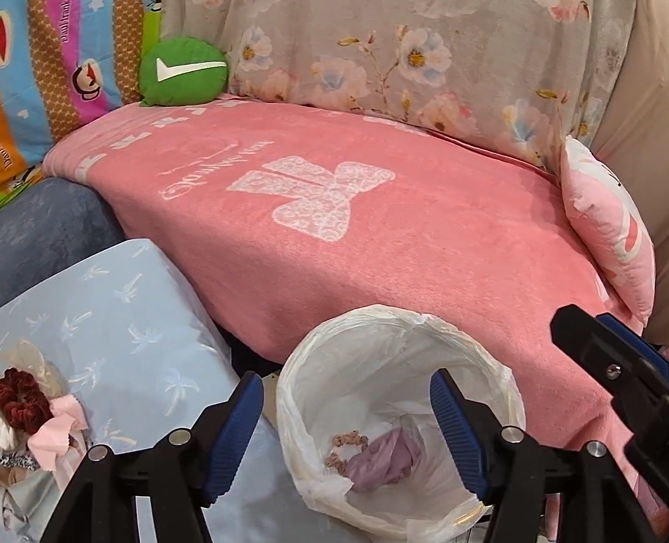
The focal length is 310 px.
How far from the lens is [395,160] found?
2.050 feet

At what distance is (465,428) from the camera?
0.079m

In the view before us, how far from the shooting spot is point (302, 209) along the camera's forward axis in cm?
43.9

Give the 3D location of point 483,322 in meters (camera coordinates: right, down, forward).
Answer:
(0.174, 0.057, 0.329)

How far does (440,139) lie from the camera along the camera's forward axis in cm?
82.9

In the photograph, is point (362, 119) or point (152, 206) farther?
point (362, 119)

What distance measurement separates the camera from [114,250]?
0.403 metres

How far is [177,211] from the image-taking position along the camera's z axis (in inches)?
17.09

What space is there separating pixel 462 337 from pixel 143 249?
1.531 ft

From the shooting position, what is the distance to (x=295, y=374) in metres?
0.278

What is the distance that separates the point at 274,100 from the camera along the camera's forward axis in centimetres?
100.4

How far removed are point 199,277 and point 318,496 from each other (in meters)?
0.397

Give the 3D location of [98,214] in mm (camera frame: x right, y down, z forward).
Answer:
(-567, -149, 577)

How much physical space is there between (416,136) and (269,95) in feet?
1.871

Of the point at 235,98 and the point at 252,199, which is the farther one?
the point at 235,98

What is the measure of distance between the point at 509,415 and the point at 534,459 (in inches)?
10.26

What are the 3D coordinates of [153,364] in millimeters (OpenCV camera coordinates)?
(-195, 95, 279)

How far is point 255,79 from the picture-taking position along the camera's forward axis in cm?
93.7

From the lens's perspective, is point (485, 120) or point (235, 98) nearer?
point (485, 120)

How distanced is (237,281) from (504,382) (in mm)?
381

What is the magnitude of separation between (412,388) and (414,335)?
109 mm

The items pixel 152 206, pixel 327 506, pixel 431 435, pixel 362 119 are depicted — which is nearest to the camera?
pixel 327 506

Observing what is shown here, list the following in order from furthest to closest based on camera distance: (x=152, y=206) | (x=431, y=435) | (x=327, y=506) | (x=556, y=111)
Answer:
1. (x=556, y=111)
2. (x=152, y=206)
3. (x=431, y=435)
4. (x=327, y=506)
